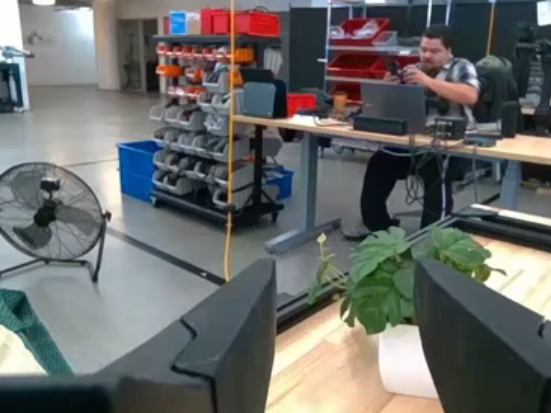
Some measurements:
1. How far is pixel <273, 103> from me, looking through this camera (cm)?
Estimated at 280.1cm.
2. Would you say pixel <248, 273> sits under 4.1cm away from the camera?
no
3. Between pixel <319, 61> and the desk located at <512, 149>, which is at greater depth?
pixel <319, 61>
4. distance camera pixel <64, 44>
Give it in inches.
Pixel <64, 44> sits about 226.2in away.
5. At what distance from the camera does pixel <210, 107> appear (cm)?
That's 311.4cm.
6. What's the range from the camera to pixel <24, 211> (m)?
Somewhere near 2.696m.
